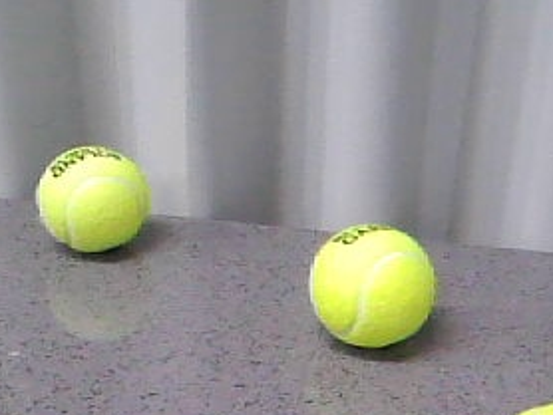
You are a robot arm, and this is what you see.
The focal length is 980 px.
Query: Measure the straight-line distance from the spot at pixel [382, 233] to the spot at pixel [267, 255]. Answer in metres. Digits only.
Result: 0.137
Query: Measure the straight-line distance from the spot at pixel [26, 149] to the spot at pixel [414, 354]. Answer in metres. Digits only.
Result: 0.341
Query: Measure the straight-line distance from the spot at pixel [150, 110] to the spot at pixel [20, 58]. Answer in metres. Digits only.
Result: 0.097
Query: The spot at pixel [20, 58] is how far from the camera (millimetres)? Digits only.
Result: 691
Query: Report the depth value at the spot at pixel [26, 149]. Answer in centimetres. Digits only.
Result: 71.7
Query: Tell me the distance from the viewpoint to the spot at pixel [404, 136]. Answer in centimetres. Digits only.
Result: 66.3
